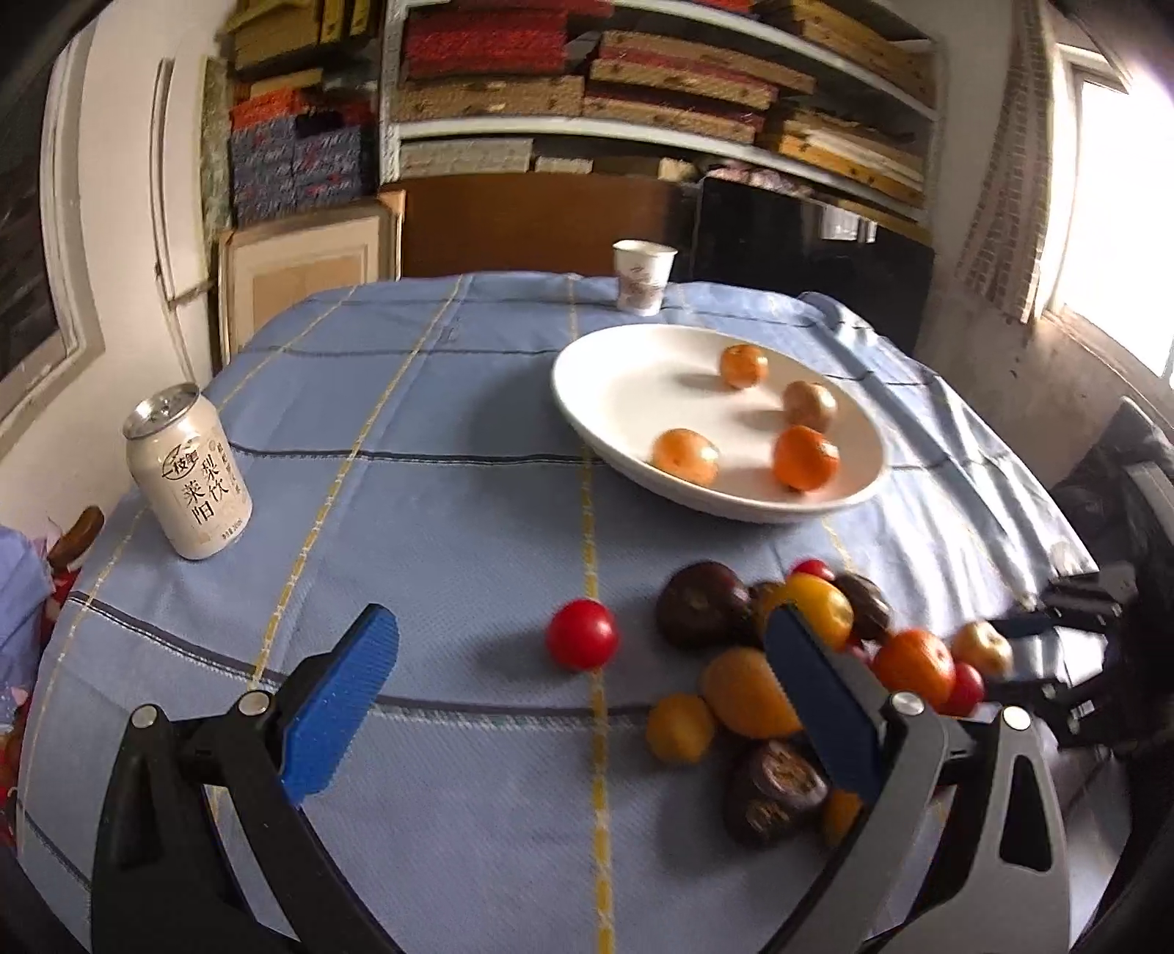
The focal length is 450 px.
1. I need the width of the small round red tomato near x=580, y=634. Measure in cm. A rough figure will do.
3 centimeters.
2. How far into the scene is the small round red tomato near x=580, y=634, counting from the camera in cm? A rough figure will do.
17 centimeters.
